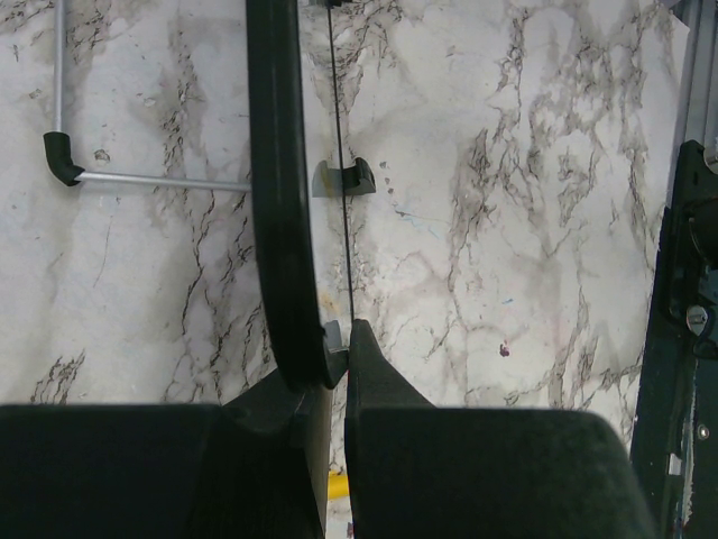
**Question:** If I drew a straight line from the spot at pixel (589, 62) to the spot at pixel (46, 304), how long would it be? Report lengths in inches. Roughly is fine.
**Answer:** 19 inches.

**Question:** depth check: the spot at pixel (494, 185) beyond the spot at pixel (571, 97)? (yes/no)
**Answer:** No.

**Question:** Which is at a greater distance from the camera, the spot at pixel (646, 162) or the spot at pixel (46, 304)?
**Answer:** The spot at pixel (646, 162).

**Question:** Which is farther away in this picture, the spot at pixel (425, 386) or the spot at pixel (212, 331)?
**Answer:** The spot at pixel (425, 386).

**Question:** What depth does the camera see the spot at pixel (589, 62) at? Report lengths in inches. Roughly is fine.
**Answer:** 16 inches.

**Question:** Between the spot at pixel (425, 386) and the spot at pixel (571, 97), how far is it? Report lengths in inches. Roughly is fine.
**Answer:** 12 inches.

